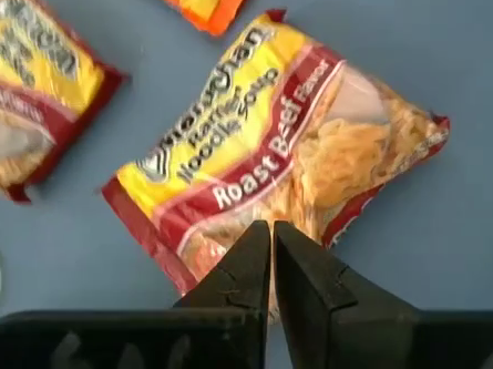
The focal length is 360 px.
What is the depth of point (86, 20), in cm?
25.6
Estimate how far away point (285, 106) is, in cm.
15.4
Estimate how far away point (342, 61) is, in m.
0.15
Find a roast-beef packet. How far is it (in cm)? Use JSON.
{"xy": [276, 177], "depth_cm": 14.7}
